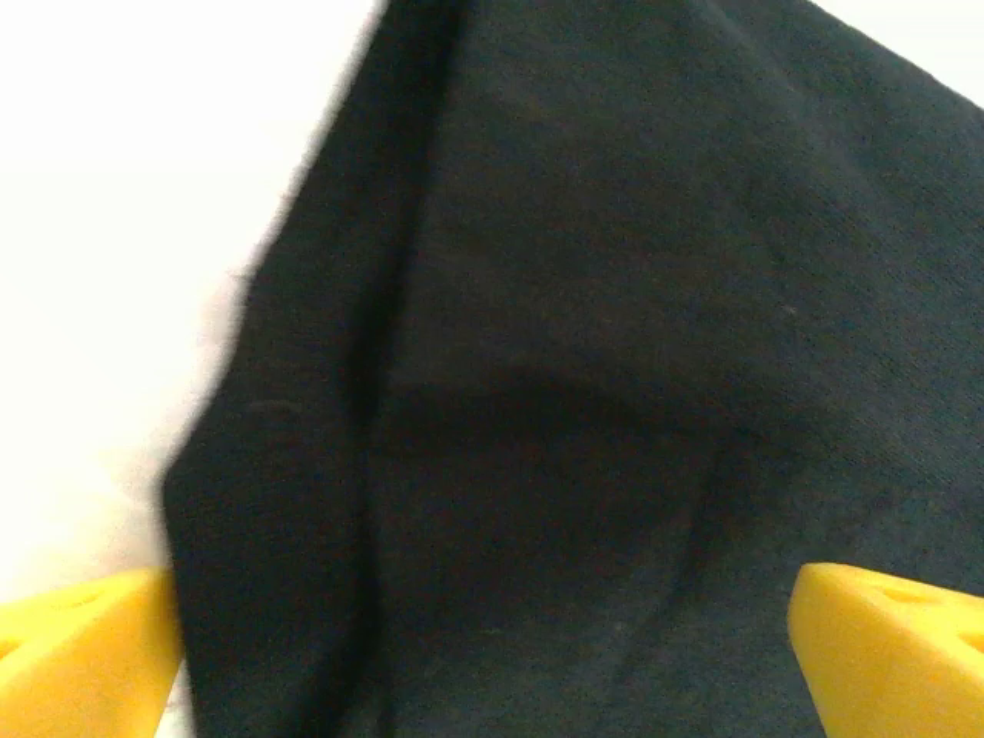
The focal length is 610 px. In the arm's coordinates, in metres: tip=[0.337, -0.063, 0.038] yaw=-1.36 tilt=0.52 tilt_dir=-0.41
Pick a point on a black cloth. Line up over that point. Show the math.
Black cloth: pixel (609, 345)
Where the gripper would land: (467, 574)
Error right in the image ≈ 0.026 m
Error up in the image ≈ 0.038 m
Image right, in the arm's axes = (cos(yaw), sin(yaw)) = (cos(-1.36), sin(-1.36)) = (0.209, -0.978)
Image up, in the arm's axes = (-sin(yaw), cos(yaw)) = (0.978, 0.209)
Move = error right × image right + error up × image up = 0.026 × (0.209, -0.978) + 0.038 × (0.978, 0.209) = (0.043, -0.017) m
Target = tip + move = (0.337, -0.063) + (0.043, -0.017) = (0.380, -0.080) m
Distance to move = √(0.043² + (-0.017)²) = 0.046 m
Lined up before moving (within 0.02 m)? 0.046 ≥ 0.02, so no
